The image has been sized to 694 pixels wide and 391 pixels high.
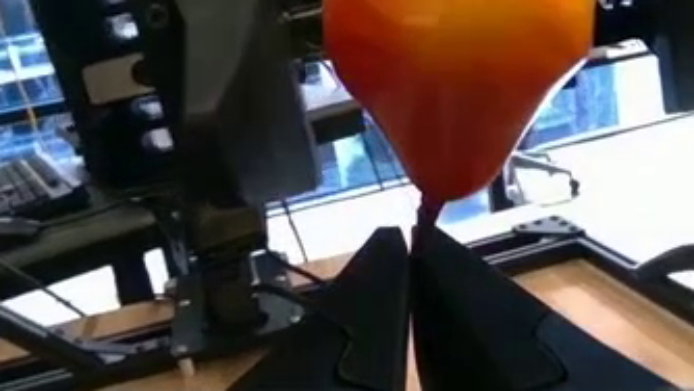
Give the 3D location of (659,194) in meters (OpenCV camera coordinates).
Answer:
(1.443, -0.008, 3.099)

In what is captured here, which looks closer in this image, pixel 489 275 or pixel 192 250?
pixel 489 275

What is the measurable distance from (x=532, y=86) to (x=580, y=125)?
392.5cm

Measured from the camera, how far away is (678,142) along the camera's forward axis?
3756 mm

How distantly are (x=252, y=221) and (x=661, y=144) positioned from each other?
3.657 m

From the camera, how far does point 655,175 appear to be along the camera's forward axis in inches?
131.67

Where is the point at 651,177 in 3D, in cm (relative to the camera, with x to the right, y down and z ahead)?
(151.0, -9.0, 332.6)

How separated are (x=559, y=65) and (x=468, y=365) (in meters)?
0.039

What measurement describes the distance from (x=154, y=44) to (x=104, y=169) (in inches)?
1.69

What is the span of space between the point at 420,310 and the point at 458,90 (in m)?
0.028

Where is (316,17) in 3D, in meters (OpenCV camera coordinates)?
(-0.007, -0.039, 0.143)

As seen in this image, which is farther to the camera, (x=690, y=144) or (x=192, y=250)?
(x=690, y=144)

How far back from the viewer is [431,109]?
0.086 meters

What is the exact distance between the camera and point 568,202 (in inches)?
126.75

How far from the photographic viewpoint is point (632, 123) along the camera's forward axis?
3860 millimetres

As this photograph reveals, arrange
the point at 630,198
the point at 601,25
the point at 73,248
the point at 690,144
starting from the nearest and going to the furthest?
the point at 601,25, the point at 73,248, the point at 630,198, the point at 690,144

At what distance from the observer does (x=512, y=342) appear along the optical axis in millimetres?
68

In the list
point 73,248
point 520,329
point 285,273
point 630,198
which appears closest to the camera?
point 520,329

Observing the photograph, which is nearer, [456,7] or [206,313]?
[456,7]

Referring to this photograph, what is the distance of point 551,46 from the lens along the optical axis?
0.082 meters

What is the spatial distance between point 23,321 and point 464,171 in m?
0.623

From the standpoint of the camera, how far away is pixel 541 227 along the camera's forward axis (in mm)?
762

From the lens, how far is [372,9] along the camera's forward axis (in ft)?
0.273
